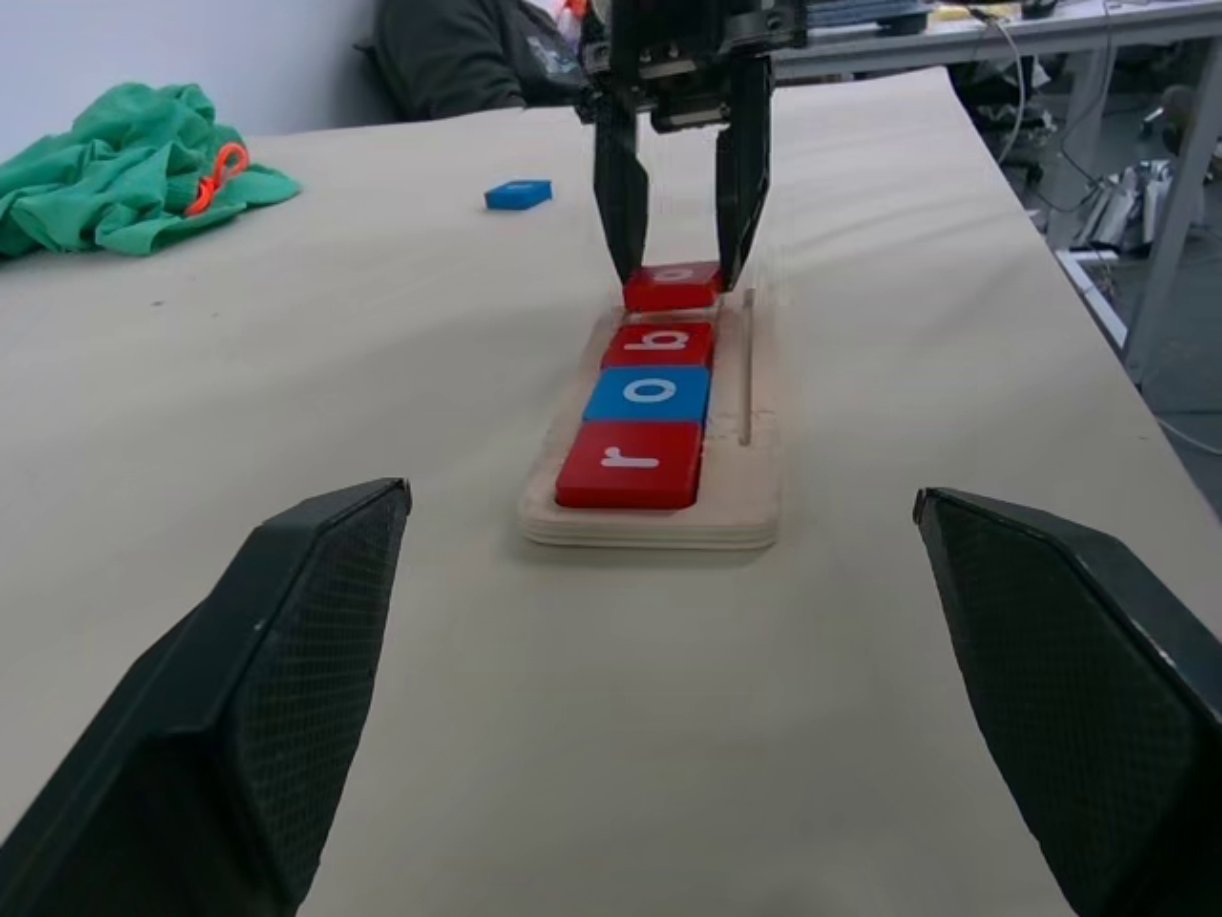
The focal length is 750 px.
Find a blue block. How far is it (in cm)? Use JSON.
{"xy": [518, 191], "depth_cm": 41.1}
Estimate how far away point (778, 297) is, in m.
0.272
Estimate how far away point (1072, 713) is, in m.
0.069
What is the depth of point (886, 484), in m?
0.179
